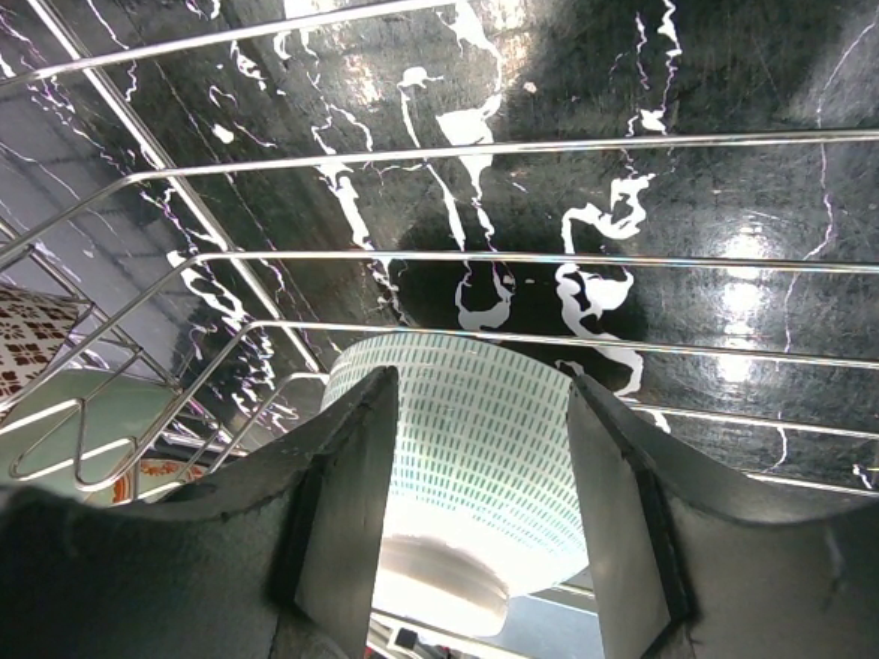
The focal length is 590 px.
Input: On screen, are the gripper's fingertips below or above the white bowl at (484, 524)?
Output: Above
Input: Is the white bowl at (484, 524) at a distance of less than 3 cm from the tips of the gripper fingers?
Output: No
